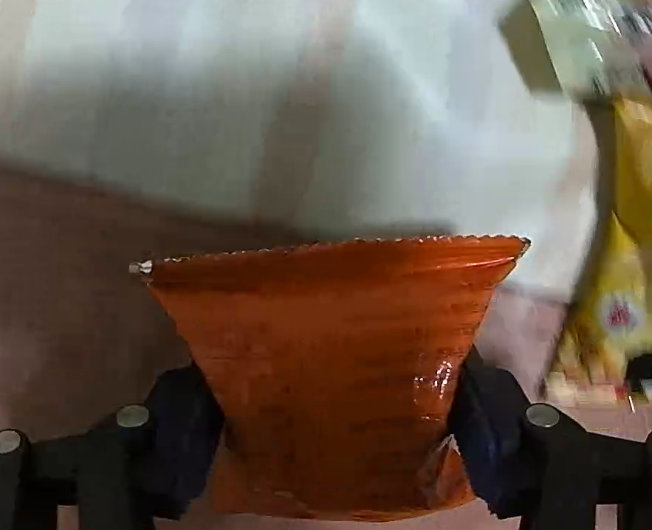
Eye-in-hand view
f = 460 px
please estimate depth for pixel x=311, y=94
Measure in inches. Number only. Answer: 3.9
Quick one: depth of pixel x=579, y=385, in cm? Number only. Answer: 10.6
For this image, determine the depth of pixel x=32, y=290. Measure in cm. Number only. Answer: 10.8
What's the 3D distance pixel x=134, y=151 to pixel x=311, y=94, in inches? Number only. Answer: 1.8
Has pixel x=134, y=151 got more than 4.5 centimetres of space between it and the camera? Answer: Yes.
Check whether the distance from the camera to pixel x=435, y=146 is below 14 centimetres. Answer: Yes.
